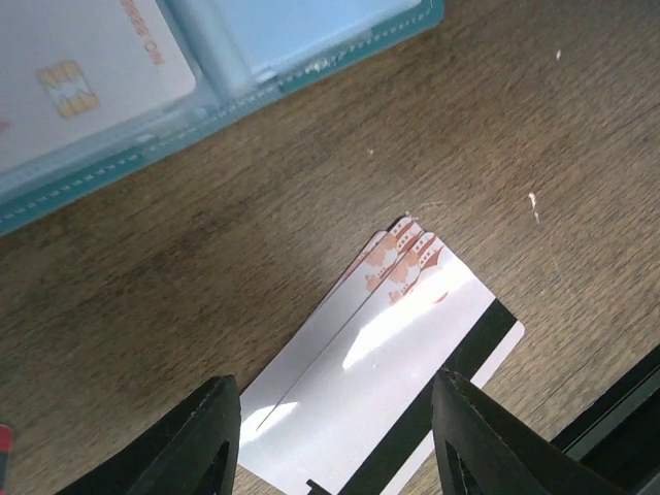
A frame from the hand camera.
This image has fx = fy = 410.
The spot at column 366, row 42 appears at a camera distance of 12 centimetres.
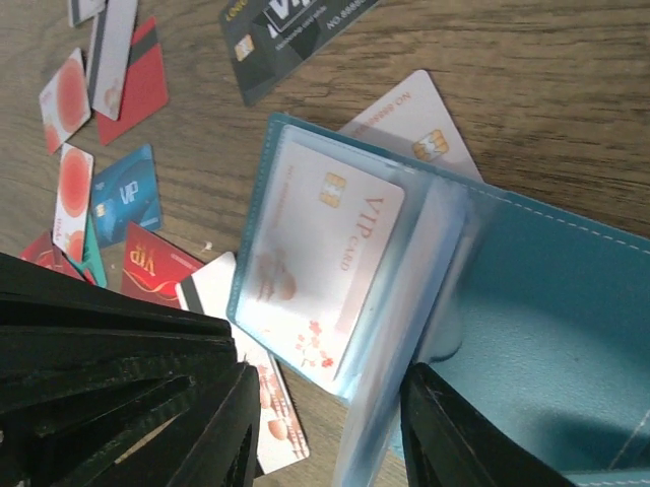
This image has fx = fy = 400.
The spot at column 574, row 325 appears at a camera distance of 11 centimetres.
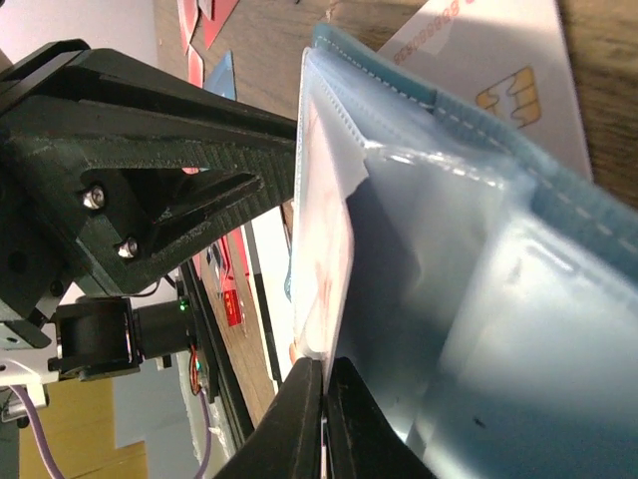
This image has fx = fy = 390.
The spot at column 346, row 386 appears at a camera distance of 8 centimetres.
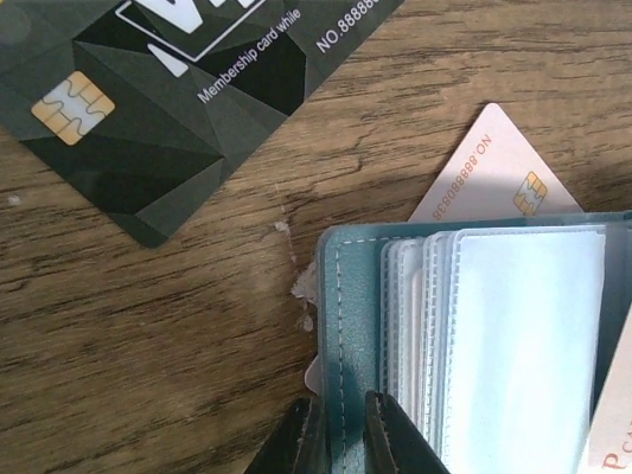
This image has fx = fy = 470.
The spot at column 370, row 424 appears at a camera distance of 8 centimetres.
